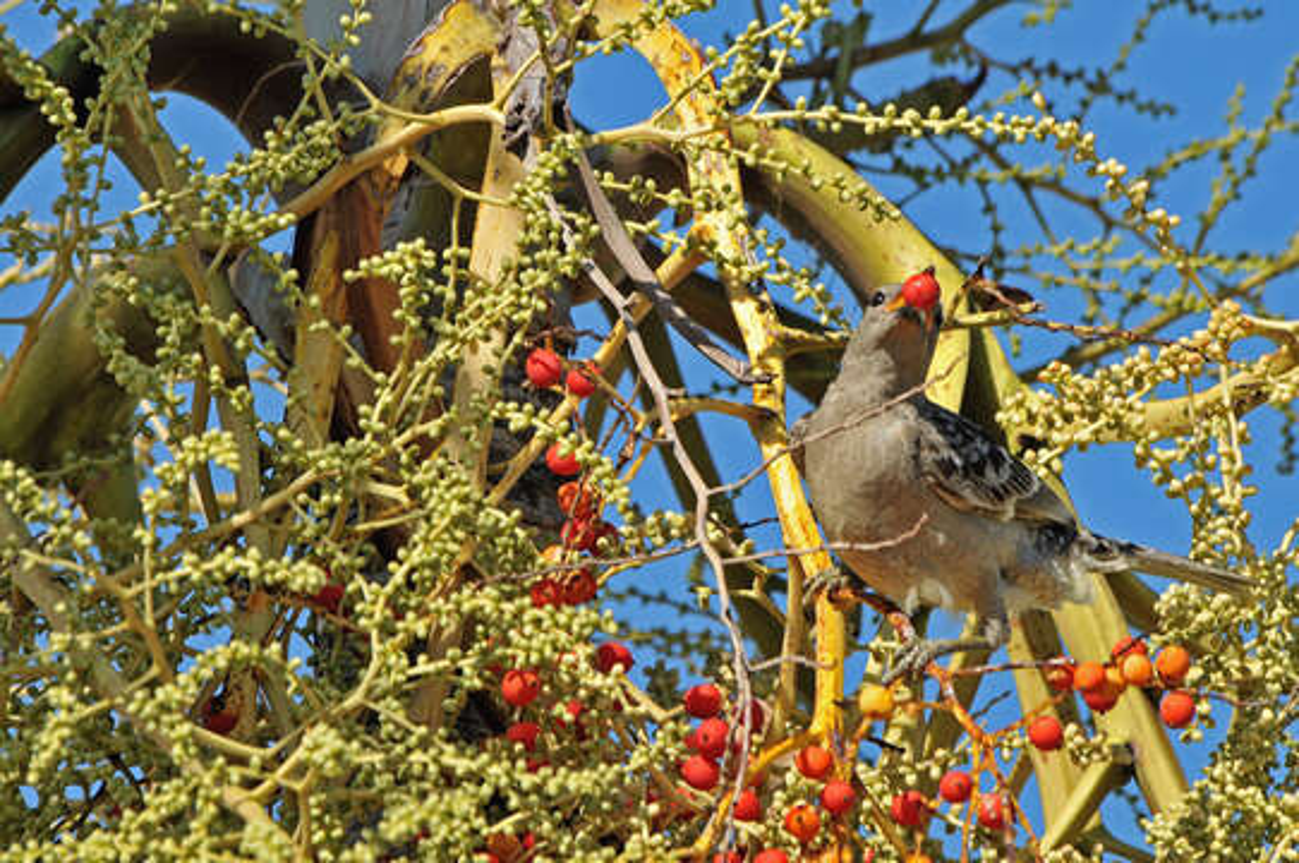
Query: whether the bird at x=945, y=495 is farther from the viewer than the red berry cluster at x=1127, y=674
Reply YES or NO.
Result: YES
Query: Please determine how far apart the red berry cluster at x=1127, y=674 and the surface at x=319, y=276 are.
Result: 0.48 meters
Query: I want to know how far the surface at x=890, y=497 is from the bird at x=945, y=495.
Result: 0.04 meters
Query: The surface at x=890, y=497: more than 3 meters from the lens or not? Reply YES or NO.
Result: NO
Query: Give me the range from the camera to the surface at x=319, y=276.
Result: 1.36 meters
